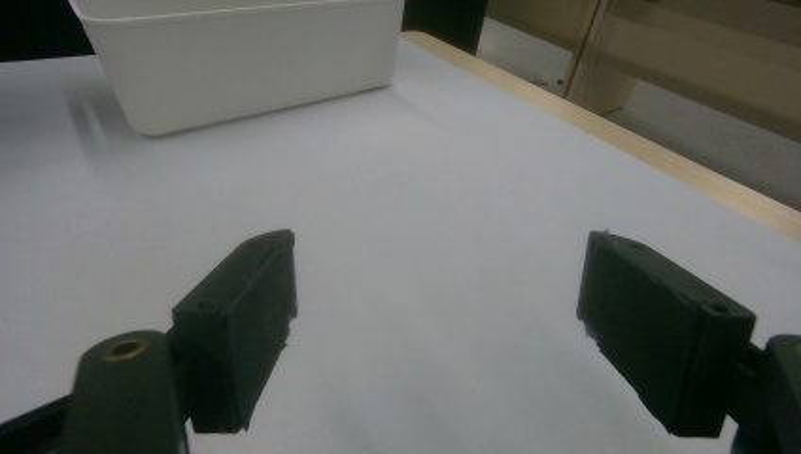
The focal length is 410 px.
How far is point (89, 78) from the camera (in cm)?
40.3
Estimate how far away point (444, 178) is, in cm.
33.5
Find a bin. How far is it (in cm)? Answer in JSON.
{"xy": [235, 57], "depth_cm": 33.6}
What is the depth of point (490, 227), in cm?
29.4
